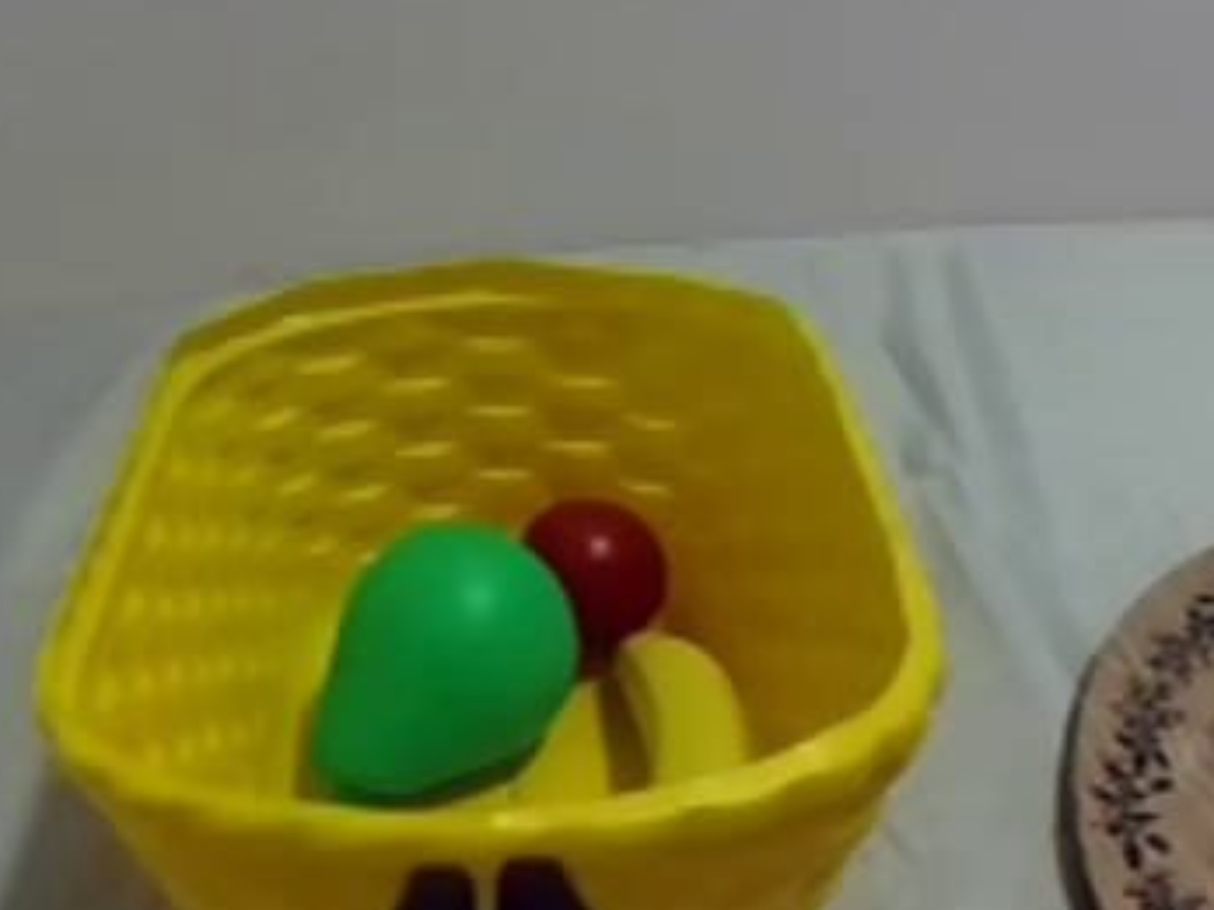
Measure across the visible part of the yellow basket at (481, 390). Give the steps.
Physical span ≈ 18.9 cm
Opposite edges: (47, 647), (939, 647)
Span in the image = 939 - 47 = 892 px
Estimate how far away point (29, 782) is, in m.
0.42
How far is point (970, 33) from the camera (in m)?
0.59
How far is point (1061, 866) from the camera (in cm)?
32.9
